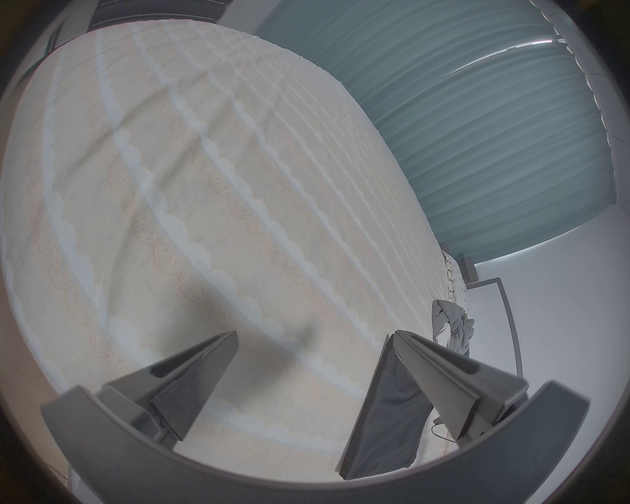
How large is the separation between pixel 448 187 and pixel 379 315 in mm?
1485

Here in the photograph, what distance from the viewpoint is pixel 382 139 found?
89.6cm

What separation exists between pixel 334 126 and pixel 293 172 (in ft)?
0.951

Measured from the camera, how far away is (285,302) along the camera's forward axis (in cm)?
15.5

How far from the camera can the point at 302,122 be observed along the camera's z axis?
0.278 m

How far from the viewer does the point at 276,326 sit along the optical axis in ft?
0.461

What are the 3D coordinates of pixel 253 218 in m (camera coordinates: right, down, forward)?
(-0.058, -0.033, 0.158)

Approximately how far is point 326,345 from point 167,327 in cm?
14.9

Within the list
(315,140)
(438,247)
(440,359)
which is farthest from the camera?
(438,247)

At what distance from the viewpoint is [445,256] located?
1182 millimetres

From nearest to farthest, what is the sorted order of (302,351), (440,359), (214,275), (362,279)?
(440,359)
(214,275)
(302,351)
(362,279)

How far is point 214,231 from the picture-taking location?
12.8 centimetres

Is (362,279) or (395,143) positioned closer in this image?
(362,279)

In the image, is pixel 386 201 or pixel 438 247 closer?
pixel 386 201

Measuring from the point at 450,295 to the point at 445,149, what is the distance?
1.089 m

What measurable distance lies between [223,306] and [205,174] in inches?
4.70

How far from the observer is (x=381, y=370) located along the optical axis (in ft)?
0.690

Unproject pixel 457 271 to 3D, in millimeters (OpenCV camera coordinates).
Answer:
(1082, 147, 1041)

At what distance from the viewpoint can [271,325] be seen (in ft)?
0.455

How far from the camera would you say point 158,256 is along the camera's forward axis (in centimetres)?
9.4

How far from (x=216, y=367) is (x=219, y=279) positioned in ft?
0.225

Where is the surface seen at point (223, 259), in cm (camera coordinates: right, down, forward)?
(-7.3, 0.6, 12.8)

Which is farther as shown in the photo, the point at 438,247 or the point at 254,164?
the point at 438,247
